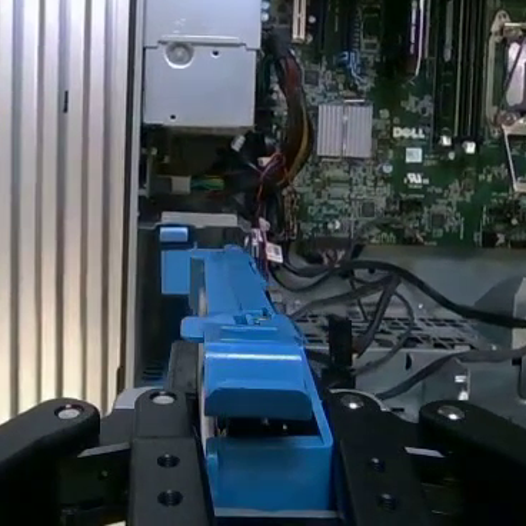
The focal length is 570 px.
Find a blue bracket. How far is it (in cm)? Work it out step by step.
Location: (256, 379)
Edge pixels: (200, 392), (309, 368)
Span in the image = sqrt((309 - 200)^2 + (392 - 368)^2) = 112 px
Actual span ≈ 2.1 cm
Distance = focal length * actual span / span in the image = 570 * 2.1 / 112 = 10.7 cm
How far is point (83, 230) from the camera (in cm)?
50.0
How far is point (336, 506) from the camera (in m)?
0.095
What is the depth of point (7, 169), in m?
0.497
